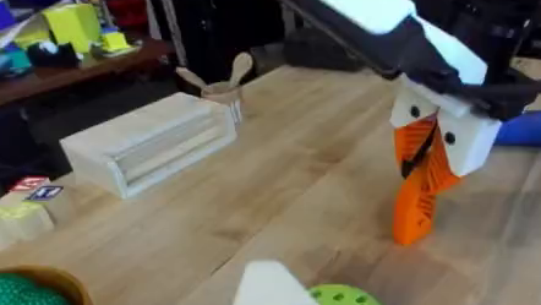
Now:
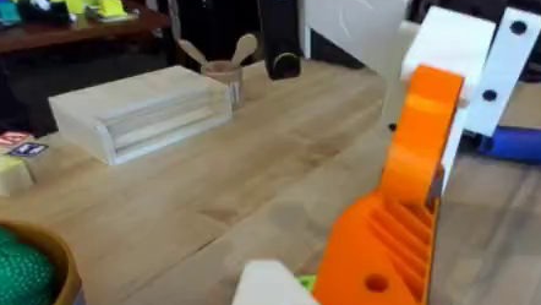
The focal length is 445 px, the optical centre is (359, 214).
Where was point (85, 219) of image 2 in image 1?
[104, 254]
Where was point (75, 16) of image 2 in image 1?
[82, 55]
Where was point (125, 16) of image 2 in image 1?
[129, 48]
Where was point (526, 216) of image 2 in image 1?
[538, 199]
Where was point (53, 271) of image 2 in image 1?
out of view
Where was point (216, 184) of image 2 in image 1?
[225, 204]
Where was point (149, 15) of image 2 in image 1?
[153, 44]
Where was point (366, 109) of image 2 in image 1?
[367, 111]
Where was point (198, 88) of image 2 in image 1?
[201, 113]
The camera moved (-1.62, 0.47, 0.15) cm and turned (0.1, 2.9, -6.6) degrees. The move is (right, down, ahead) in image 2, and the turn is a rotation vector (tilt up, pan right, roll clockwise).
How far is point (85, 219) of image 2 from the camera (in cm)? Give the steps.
In image 1: (104, 254)
Lens distortion: small
Without the rotation = (104, 254) rotated by (-0.1, -2.9, 6.6) degrees = (70, 224)
Disparity in x = 70 - 85 = -15 px
Pixels from centre = 70 - 359 = -289 px
Depth = (focal length × move right - pixels from centre × move ahead) / disparity = (445 × (-1.62) - (-289) × 0.15) / (-15) = (-720.9 - (-43.35)) / (-15) = -677.55 / (-15) = 45.2 cm
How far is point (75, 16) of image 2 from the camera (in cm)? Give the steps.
In image 1: (82, 55)
Lens distortion: small
Without the rotation = (82, 55) rotated by (-0.1, -2.9, 6.6) degrees = (71, 18)
Disparity in x = 71 - 75 = -4 px, too small to triangulate
Depth by eye ≈ 141.7 cm
